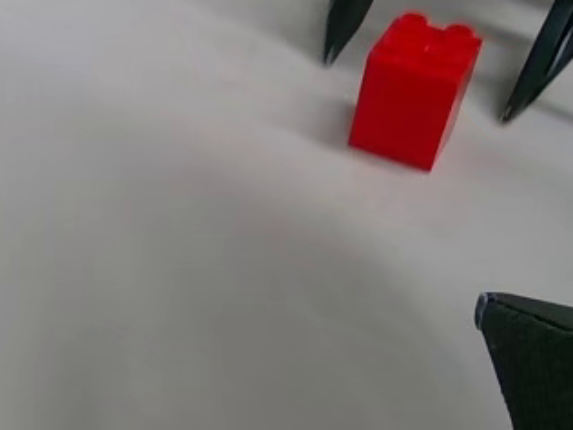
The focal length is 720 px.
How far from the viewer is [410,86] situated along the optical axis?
0.798 ft

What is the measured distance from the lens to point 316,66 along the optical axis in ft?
1.016

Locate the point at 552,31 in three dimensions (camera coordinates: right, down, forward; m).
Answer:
(0.098, -0.068, 0.294)

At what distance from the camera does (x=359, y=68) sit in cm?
31.1

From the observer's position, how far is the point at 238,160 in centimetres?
25.7

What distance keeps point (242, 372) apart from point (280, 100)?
0.134 metres

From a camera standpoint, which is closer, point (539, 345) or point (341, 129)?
point (539, 345)

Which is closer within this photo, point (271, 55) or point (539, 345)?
point (539, 345)

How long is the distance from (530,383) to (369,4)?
26.0 cm

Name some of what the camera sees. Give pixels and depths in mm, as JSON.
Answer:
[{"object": "red cube", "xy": [417, 87], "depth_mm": 243}]

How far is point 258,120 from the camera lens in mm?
277

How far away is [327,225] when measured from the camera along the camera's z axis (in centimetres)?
23.6

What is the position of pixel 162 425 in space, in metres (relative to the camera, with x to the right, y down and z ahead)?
(-0.030, 0.052, 0.170)

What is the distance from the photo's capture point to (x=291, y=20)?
0.336m

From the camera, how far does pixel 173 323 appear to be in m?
0.195

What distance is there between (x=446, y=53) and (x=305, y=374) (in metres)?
0.119
